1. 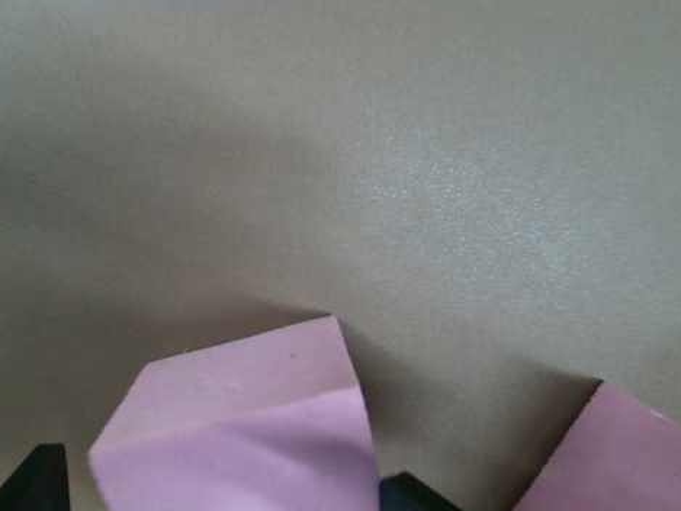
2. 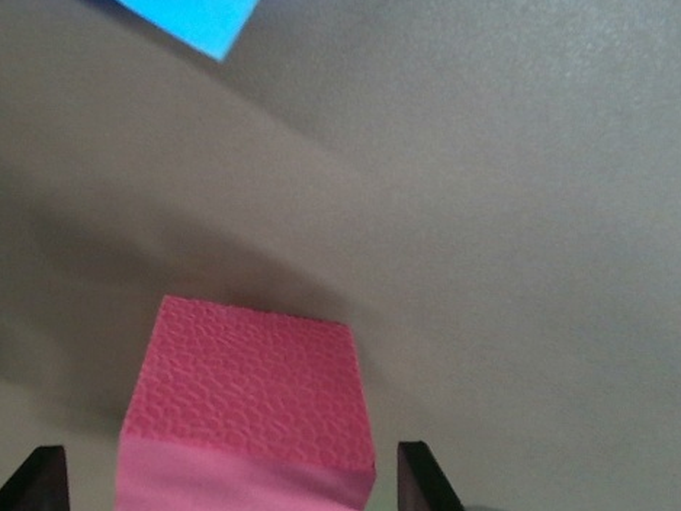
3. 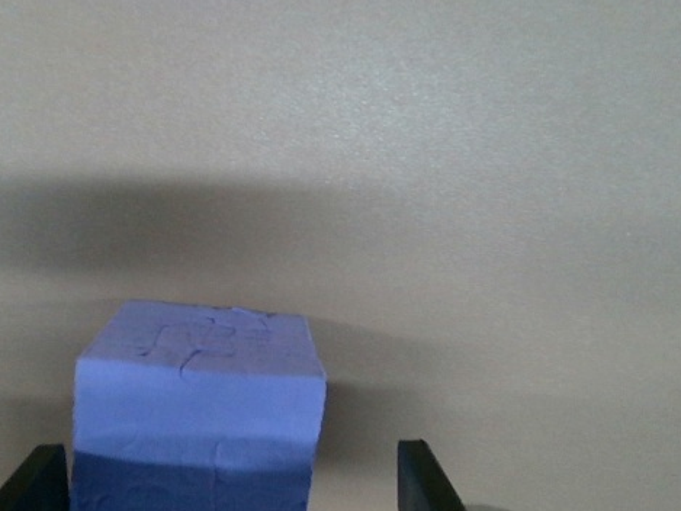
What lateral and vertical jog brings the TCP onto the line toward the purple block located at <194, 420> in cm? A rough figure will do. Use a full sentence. Depth aside, aligning with the purple block located at <194, 420> needs a move of 1 centimeter to the left and 2 centimeters up.
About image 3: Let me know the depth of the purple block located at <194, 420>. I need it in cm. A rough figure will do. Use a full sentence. From where the picture was taken, the purple block located at <194, 420> is about 13 centimeters away.
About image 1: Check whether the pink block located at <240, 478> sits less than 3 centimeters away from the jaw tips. nope
